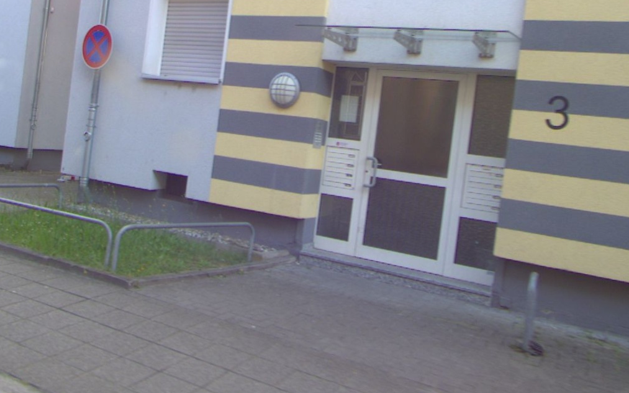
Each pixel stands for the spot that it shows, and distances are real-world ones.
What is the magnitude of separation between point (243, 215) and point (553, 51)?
380 centimetres

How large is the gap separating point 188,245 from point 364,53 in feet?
9.20

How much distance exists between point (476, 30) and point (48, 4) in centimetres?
993

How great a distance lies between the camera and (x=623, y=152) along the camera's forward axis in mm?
5697

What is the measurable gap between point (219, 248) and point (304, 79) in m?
2.09

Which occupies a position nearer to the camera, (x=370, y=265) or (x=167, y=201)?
(x=370, y=265)

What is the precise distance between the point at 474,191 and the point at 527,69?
1349 mm

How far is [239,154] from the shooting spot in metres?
7.34

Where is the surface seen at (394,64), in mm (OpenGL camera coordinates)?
(845, 1365, -6575)

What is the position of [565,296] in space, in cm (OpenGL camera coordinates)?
(234, -89, -608)

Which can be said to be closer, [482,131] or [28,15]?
[482,131]

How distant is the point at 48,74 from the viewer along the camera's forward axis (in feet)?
42.7

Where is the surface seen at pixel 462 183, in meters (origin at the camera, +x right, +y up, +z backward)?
(1.56, 0.14, -6.73)

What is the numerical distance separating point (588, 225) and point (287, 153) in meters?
3.12

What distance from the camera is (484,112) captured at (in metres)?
6.54

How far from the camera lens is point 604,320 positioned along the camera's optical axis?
5960mm

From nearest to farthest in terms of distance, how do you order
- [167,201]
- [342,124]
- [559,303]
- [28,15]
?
[559,303] → [342,124] → [167,201] → [28,15]

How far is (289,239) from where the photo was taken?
23.7 feet

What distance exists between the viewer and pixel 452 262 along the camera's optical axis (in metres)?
6.80

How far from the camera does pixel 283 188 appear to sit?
7048 millimetres

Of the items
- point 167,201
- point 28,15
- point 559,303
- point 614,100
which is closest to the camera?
point 614,100

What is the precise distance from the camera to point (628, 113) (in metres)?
5.69

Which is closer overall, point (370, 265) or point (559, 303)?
point (559, 303)
